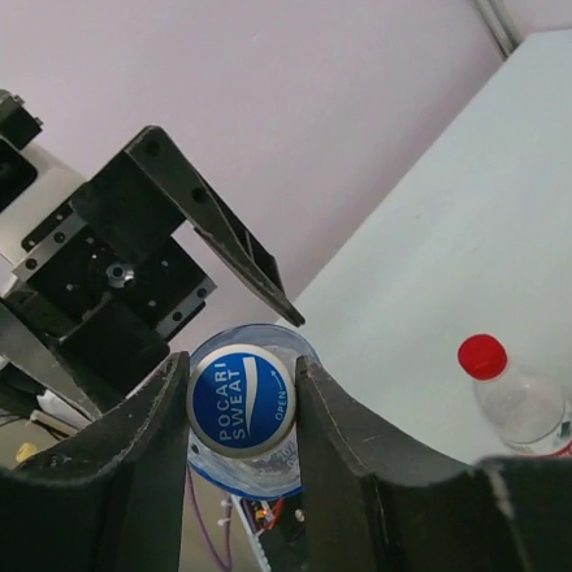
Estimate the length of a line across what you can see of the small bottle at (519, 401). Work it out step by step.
True size: about 5.8 cm
Endpoints: (488, 422), (551, 381)
Apparent size = sqrt((551 - 488)^2 + (422 - 381)^2) = 75 px
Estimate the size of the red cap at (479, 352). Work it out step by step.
True size: about 3.2 cm
Endpoints: (466, 340), (500, 373)
Apparent size = sqrt((500 - 466)^2 + (373 - 340)^2) = 47 px
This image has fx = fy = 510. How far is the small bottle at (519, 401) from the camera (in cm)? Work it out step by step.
Depth = focal length * true size / apparent size = 510 * 5.8 / 75 = 39.4 cm
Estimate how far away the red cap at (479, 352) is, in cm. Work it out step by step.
Depth = focal length * true size / apparent size = 510 * 3.2 / 47 = 34.7 cm
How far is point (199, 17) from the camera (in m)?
0.73
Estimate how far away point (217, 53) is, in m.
0.76
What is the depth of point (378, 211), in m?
0.87
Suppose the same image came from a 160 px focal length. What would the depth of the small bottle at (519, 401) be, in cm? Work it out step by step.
Depth = focal length * true size / apparent size = 160 * 5.8 / 75 = 12.4 cm
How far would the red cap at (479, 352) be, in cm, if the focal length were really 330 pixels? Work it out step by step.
Depth = focal length * true size / apparent size = 330 * 3.2 / 47 = 22.5 cm
